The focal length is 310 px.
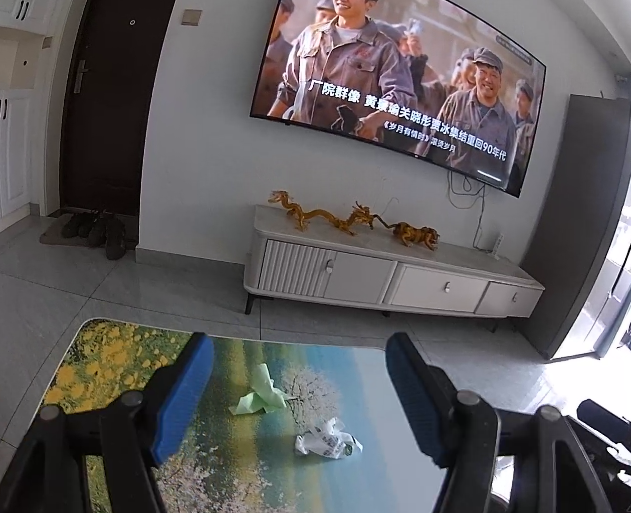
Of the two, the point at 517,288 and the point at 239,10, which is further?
the point at 517,288

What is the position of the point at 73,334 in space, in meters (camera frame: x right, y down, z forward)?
(-0.925, 0.303, 0.886)

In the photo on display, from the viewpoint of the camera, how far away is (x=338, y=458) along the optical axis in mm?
346

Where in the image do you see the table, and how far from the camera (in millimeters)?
(355, 509), 278 millimeters

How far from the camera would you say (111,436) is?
54mm

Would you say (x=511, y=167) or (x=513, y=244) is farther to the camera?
(x=513, y=244)

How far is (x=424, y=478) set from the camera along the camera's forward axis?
1.080 feet

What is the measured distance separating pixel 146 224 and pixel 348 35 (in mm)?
1312

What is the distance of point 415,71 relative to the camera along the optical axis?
1.172m

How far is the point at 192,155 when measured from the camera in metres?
1.270

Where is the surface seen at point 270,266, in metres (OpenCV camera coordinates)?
(-0.182, 0.039, 1.238)

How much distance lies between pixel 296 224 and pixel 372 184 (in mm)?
436

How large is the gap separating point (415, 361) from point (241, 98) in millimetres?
1357

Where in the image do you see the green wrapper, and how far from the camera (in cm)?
[260,392], 38.2 cm

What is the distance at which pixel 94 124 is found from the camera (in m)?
1.581

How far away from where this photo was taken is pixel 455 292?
1.474 metres

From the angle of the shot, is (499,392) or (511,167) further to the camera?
(511,167)

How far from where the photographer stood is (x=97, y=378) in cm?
33.9

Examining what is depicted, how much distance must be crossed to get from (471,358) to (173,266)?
1.634 metres
